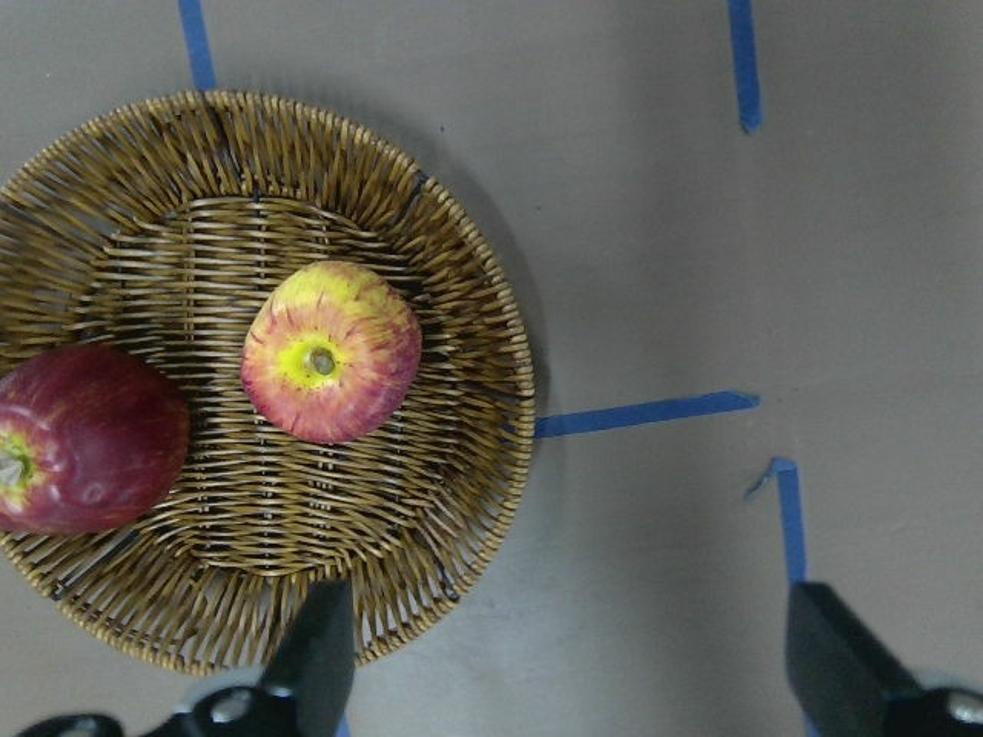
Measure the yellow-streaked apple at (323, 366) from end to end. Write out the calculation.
Real size ≈ 6.9 cm
Opposite edges: (282, 429), (382, 279)
Apparent size = √((382 - 282)² + (429 - 279)²) = 180 px
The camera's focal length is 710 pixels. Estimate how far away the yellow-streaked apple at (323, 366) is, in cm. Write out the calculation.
Distance from the camera = focal length · real size / apparent size = 710 · 6.9 / 180 = 27.2 cm
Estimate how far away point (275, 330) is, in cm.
26.2
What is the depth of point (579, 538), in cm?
34.5
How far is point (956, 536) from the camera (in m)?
0.340
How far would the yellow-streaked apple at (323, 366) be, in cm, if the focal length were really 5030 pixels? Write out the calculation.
Distance from the camera = focal length · real size / apparent size = 5030 · 6.9 / 180 = 192.8 cm
